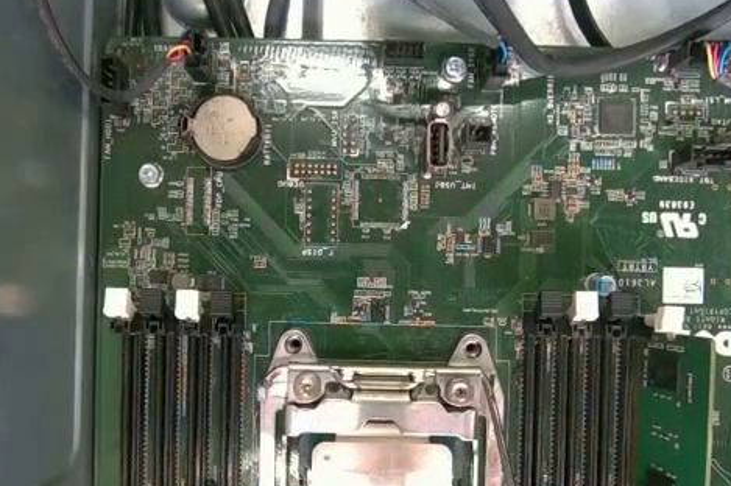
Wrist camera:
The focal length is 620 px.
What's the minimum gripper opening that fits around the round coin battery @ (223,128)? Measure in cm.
Just about 2.4cm.
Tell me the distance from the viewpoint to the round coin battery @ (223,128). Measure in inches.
7.4in, roughly.
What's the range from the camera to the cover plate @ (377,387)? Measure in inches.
Approximately 7.4in.
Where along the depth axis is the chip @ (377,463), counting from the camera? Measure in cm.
Estimated at 18.5cm.
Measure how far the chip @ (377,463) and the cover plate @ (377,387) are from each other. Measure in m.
0.023m or so.
